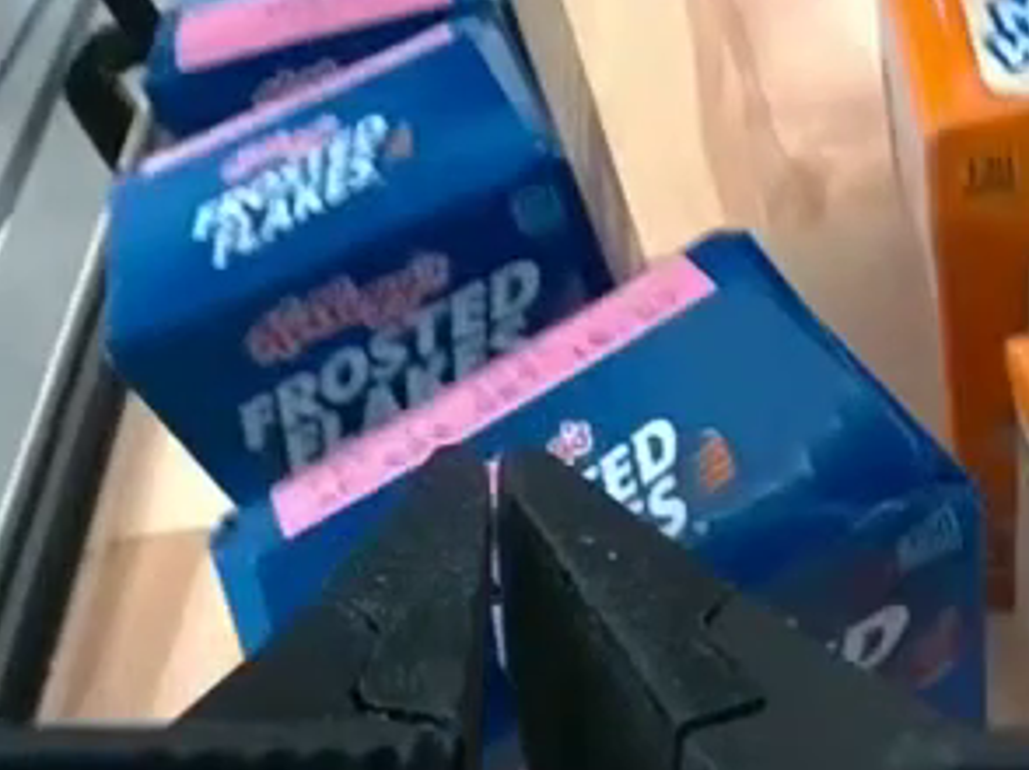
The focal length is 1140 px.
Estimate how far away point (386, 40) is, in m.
0.20
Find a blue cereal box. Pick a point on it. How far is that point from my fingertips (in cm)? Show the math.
Where the fingertips would meet: at (493, 492), depth ≈ 11.0 cm
Blue cereal box: at (351, 236), depth ≈ 15.9 cm
Ahead = object depth - fingertip depth = 15.9 - 11.0 = 4.9 cm
Right of the fingertips ≈ -1.5 cm
Down from the fingertips ≈ -2.7 cm
Straight-line distance = sqrt(ahead^2 + right^2 + down^2) = sqrt(4.9^2 + (-1.5)^2 + (-2.7)^2) = 5.8 cm
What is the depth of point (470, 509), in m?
0.09
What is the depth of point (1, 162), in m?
2.39
